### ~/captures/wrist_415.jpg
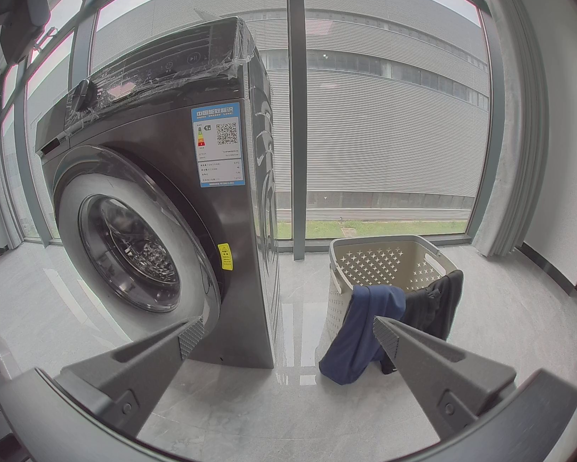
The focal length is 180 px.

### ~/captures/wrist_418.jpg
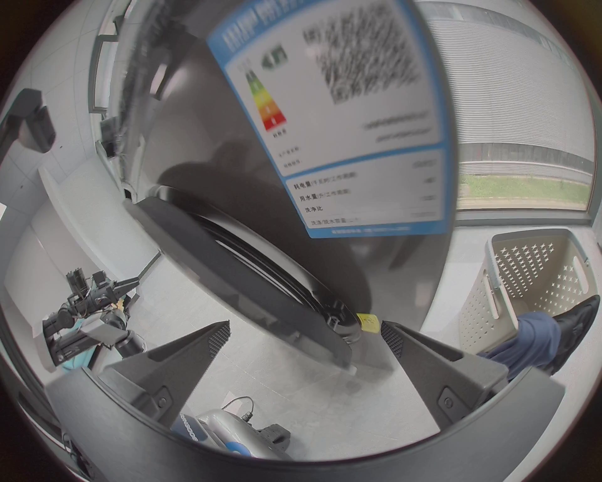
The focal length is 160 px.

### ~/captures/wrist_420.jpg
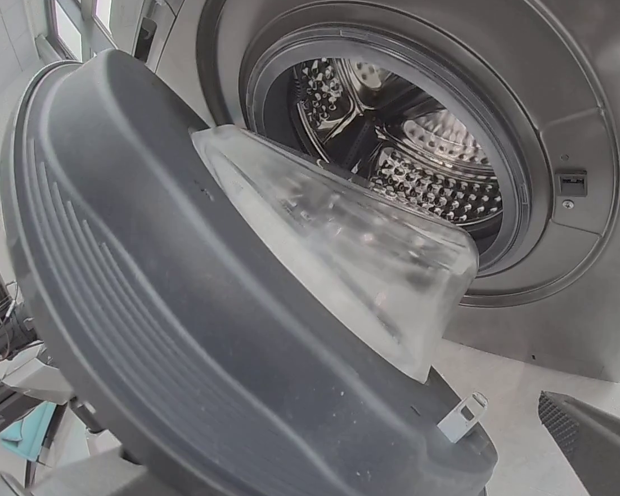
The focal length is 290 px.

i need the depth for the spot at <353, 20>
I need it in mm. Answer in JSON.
{"estimate_mm": 157}

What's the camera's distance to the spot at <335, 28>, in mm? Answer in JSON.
{"estimate_mm": 169}

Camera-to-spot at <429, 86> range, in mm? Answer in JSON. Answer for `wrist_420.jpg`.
{"estimate_mm": 161}

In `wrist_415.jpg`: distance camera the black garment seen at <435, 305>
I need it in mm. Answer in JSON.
{"estimate_mm": 385}

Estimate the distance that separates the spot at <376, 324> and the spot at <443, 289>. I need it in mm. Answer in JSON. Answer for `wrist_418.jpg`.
{"estimate_mm": 622}

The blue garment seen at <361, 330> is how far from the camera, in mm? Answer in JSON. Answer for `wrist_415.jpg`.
{"estimate_mm": 388}

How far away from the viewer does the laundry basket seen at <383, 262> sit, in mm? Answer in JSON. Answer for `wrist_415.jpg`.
{"estimate_mm": 654}

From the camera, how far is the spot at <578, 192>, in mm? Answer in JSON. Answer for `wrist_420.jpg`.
{"estimate_mm": 138}

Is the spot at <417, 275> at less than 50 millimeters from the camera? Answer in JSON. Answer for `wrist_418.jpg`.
{"estimate": false}

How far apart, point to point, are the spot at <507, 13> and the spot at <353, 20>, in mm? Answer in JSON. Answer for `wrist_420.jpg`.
{"estimate_mm": 96}

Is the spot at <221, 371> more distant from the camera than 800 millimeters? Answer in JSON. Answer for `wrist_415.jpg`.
{"estimate": false}

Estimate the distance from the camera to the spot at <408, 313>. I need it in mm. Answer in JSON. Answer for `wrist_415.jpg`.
{"estimate_mm": 393}

